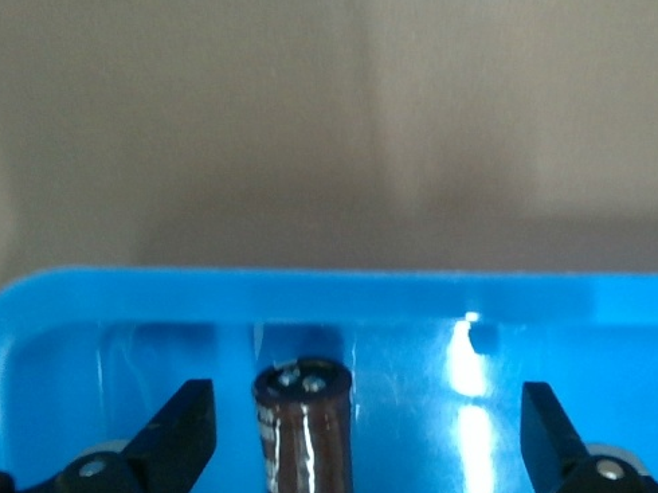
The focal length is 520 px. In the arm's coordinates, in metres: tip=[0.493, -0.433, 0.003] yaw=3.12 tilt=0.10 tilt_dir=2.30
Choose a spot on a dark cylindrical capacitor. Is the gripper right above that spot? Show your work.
Dark cylindrical capacitor: pixel (302, 396)
Spot straight below the gripper: (367, 396)
Error right in the image ≈ -0.018 m
Error up in the image ≈ 0.013 m
Image right, in the arm's axes = (cos(yaw), sin(yaw)) = (cos(3.12), sin(3.12)) = (-1.000, 0.022)
Image up, in the arm's axes = (-sin(yaw), cos(yaw)) = (-0.022, -1.000)
Move = error right × image right + error up × image up = -0.018 × (-1.000, 0.022) + 0.013 × (-0.022, -1.000) = (0.018, -0.013) m
Goal = tip + move = (0.493, -0.433) + (0.018, -0.013) = (0.511, -0.446) m
Length of the move = √(0.018² + (-0.013)²) = 0.022 m
Lined up (within 0.02 m)? 0.022 ≥ 0.02, so no
